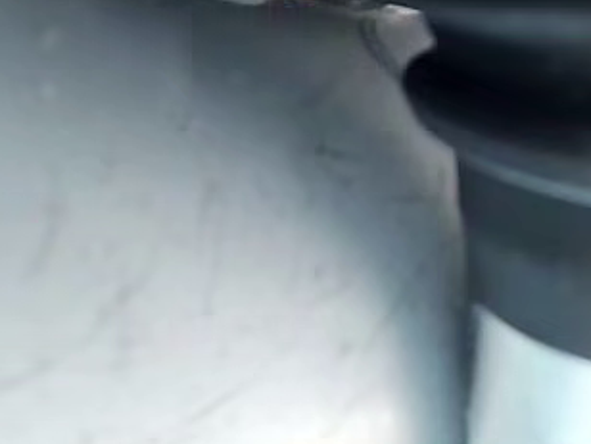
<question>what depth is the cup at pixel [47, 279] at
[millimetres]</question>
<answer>68</answer>
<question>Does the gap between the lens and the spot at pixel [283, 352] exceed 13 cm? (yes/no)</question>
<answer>no</answer>
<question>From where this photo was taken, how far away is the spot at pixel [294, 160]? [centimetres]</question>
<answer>7.8</answer>
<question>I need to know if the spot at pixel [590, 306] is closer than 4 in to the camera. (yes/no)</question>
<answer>yes</answer>
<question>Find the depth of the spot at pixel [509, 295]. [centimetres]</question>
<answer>6.8</answer>
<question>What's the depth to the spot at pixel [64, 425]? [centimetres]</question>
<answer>6.8</answer>
